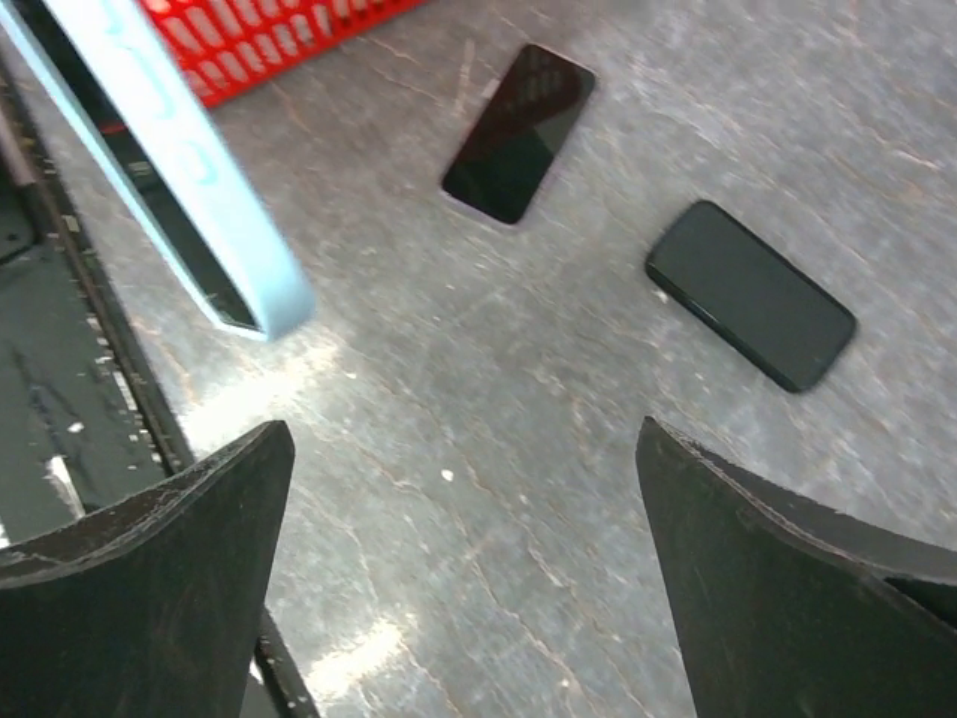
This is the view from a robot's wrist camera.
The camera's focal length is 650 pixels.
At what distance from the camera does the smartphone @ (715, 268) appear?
46.9 cm from the camera.
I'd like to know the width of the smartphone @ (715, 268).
That'd be about 7.6 cm.
